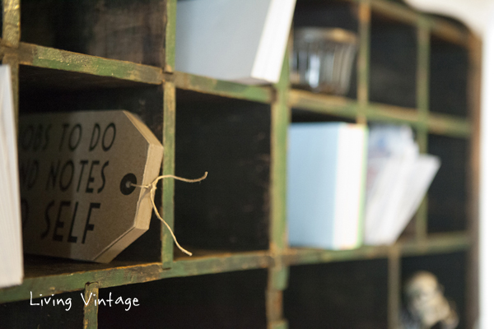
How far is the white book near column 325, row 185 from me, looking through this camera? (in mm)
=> 587
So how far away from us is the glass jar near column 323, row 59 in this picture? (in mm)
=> 612
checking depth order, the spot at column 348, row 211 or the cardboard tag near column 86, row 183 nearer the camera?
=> cardboard tag near column 86, row 183
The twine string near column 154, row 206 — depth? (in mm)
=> 450
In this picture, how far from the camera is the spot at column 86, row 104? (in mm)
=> 492
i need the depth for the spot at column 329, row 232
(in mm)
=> 582
